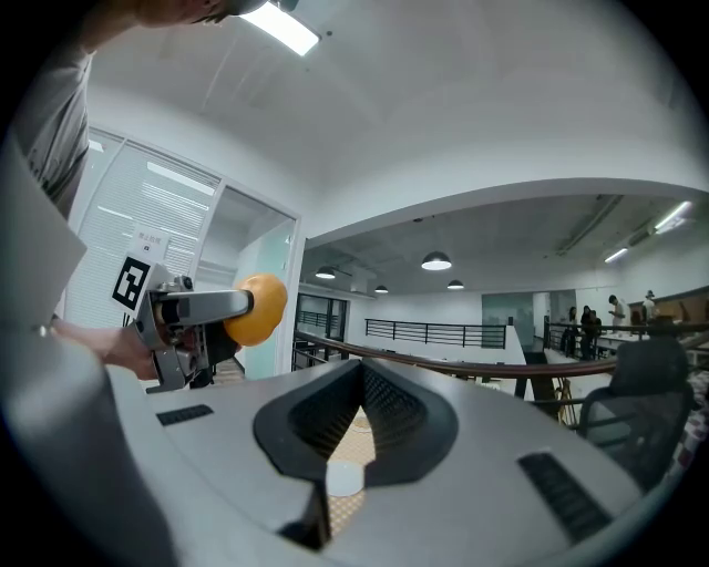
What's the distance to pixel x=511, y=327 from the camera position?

14.6 feet

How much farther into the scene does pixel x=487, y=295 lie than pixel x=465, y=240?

3.6 feet

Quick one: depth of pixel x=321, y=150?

7.0 feet

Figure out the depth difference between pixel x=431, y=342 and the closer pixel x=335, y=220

14.3 feet

